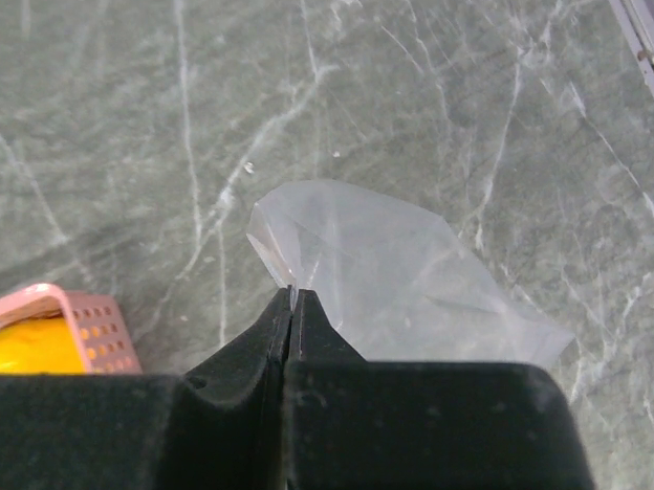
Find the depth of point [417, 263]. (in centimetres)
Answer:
38.4 centimetres.
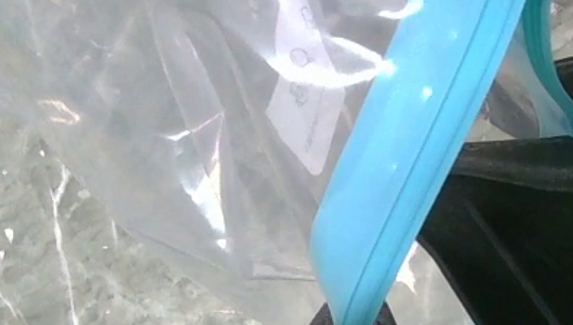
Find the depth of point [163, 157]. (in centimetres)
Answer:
33.8 centimetres.
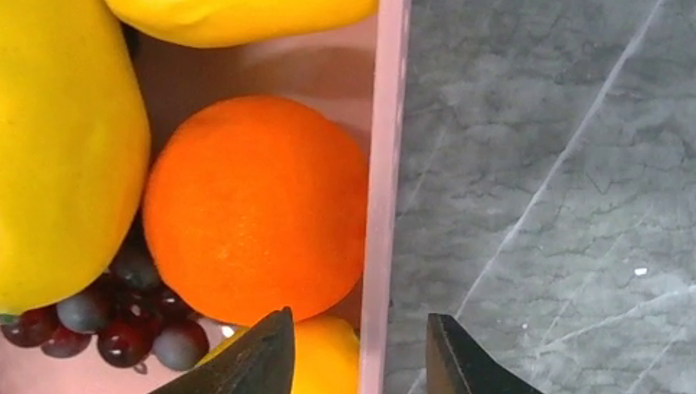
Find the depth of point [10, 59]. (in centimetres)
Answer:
17.0 centimetres.
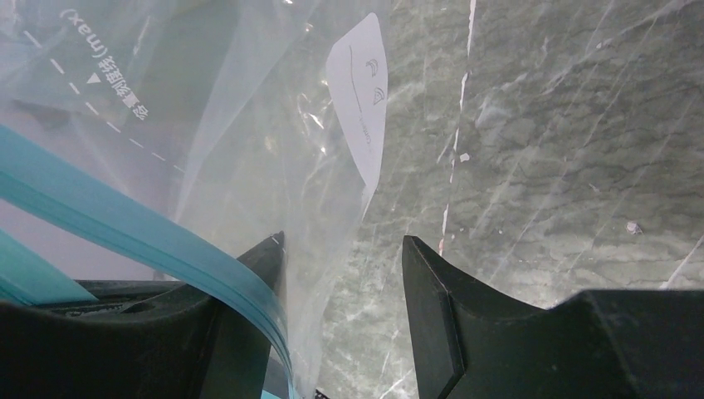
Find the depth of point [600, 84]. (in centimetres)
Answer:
21.5 centimetres.
